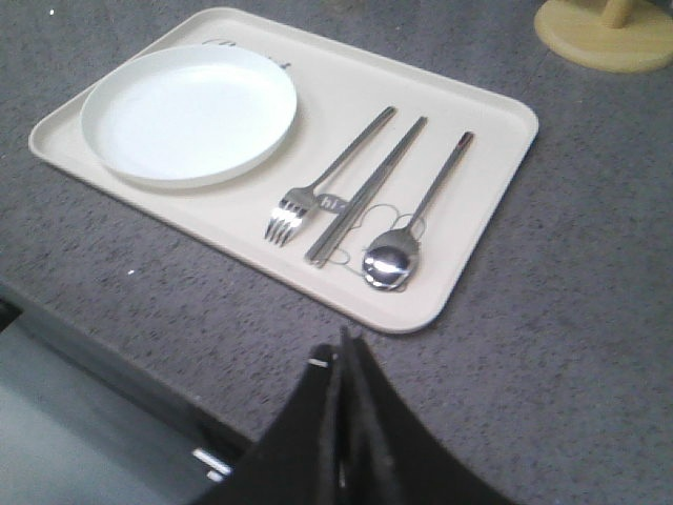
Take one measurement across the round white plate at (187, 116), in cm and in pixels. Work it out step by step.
Actual size ~ 18.2 cm
Opposite edges: (84, 137), (296, 95)
Size in pixels = sqrt((296 - 84)**2 + (137 - 95)**2) = 216 px
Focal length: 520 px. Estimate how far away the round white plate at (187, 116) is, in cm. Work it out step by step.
Depth = focal length * actual size / size in pixels = 520 * 18.2 / 216 = 43.8 cm
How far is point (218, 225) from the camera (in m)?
0.395
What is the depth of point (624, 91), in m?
0.500
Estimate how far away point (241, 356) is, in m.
0.332
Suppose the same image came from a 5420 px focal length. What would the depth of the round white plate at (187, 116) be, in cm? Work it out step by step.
Depth = focal length * actual size / size in pixels = 5420 * 18.2 / 216 = 456.7 cm
